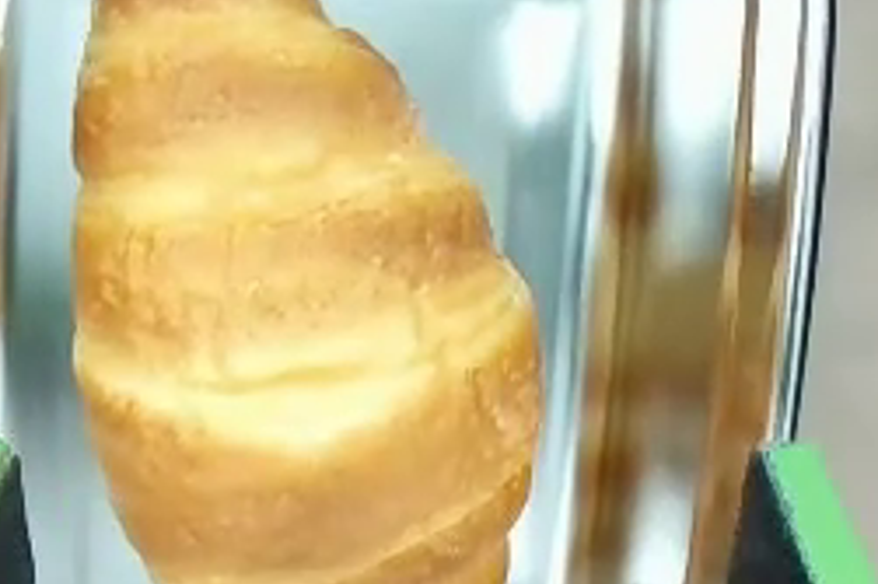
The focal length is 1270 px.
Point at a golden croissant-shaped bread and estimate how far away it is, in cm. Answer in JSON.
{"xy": [302, 316], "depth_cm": 16.2}
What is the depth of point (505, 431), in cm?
17.4
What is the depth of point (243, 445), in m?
0.160
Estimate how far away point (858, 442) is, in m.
0.232
